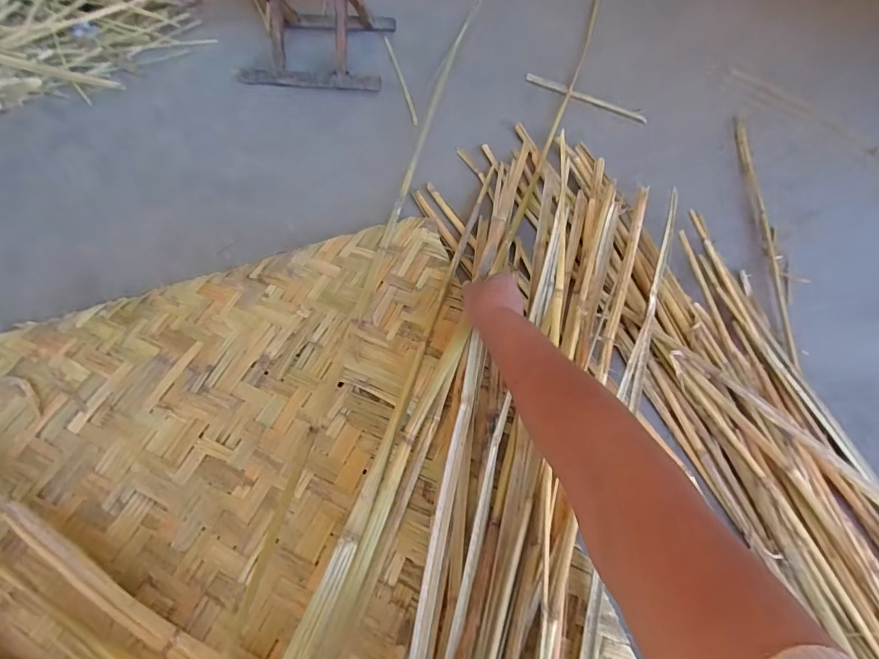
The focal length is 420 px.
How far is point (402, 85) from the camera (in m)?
0.888
